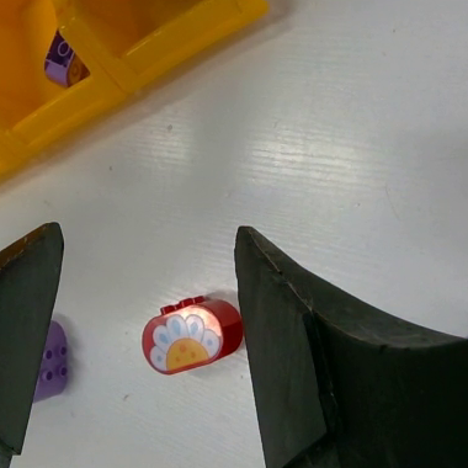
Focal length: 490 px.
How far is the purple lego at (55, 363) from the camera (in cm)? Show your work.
True size ~ 5.4 cm
Endpoints: (48, 397), (63, 329)
Size in the image = sqrt((63 - 48)**2 + (397 - 329)**2) = 70 px
Depth = focal length * true size / size in the image = 490 * 5.4 / 70 = 37.8 cm
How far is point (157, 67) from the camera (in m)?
0.350
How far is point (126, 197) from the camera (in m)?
0.390
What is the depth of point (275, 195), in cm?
32.5
